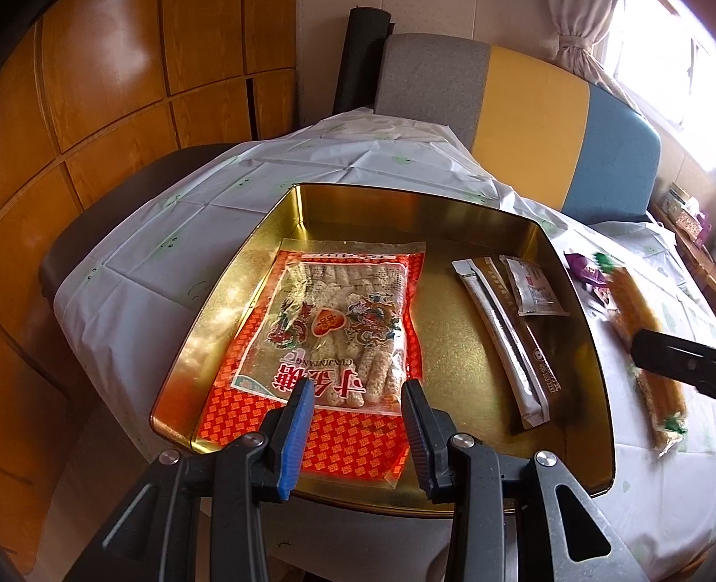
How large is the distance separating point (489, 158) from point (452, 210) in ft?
2.457

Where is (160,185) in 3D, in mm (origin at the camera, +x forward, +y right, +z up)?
(467, -414, 231)

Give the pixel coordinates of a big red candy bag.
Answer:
[340,339]

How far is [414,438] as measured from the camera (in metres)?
0.087

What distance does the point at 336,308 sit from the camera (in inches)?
8.67

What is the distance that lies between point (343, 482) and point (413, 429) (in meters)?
0.084

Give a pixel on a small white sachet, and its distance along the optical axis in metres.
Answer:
(535, 293), 0.219 metres

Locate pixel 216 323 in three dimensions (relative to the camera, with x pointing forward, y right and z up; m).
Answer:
(0.186, -0.102, -0.022)

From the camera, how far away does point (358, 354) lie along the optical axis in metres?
0.191

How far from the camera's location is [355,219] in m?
0.313

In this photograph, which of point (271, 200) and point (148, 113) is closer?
point (271, 200)

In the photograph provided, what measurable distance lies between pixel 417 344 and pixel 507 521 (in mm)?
144

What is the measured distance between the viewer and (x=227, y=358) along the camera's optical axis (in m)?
0.188

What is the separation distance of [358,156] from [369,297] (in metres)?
0.360

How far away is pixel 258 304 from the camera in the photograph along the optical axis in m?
0.234

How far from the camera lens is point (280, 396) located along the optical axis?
17.6 centimetres

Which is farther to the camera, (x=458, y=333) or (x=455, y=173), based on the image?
(x=455, y=173)

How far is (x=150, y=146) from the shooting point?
1.980 feet

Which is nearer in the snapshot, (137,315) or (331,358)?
(331,358)
